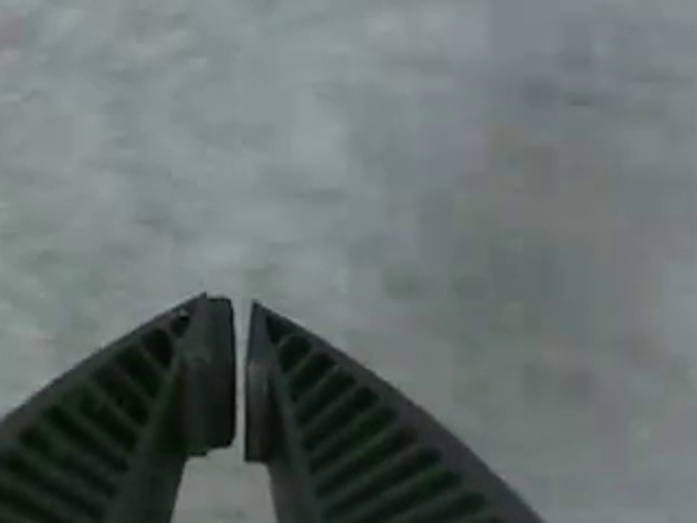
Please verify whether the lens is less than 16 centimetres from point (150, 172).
No.
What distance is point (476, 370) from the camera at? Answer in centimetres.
30
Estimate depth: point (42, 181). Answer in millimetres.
250
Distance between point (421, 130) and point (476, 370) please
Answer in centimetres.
7
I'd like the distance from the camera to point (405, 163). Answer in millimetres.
281
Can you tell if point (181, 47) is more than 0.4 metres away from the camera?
No.
